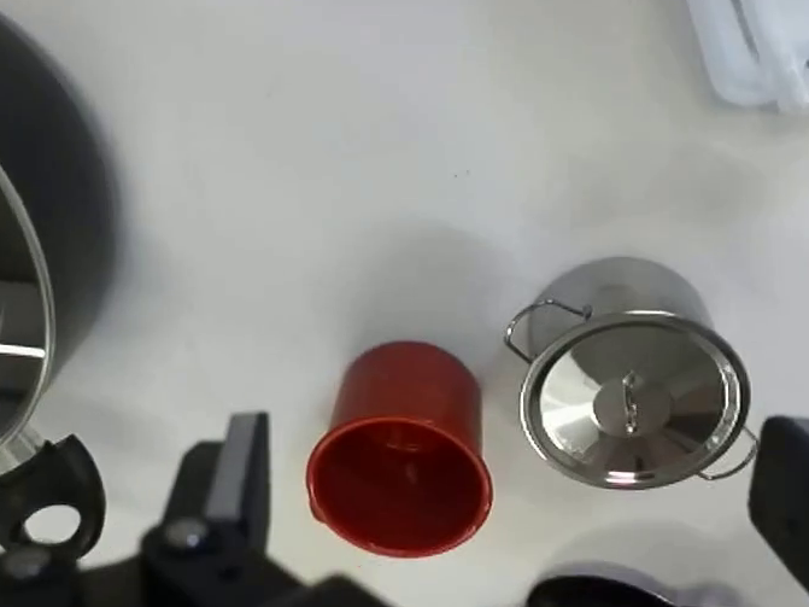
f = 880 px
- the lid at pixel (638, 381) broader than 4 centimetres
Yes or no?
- yes
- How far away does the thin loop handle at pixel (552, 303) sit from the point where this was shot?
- The camera is 43.7 centimetres from the thin loop handle at pixel (552, 303).
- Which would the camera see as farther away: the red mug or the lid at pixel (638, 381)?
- My answer is the red mug.
